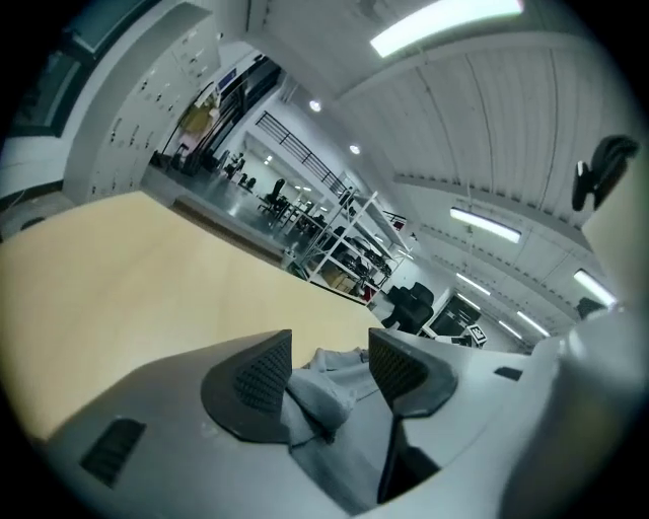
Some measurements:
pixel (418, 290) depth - 59.6 in
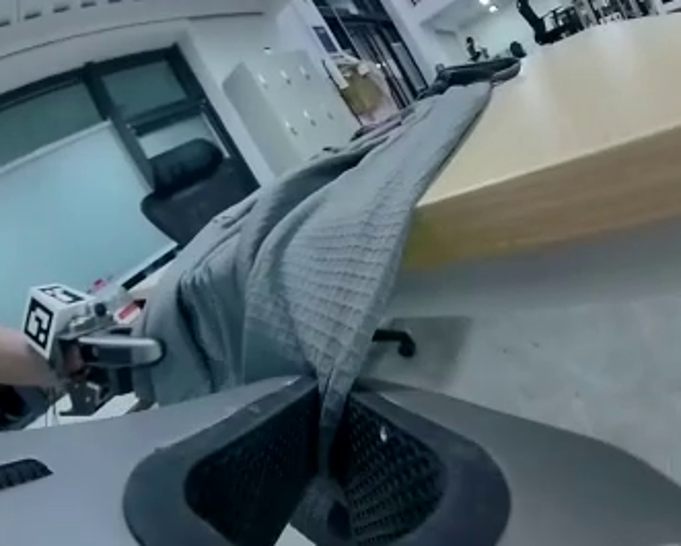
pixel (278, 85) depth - 94.0 in
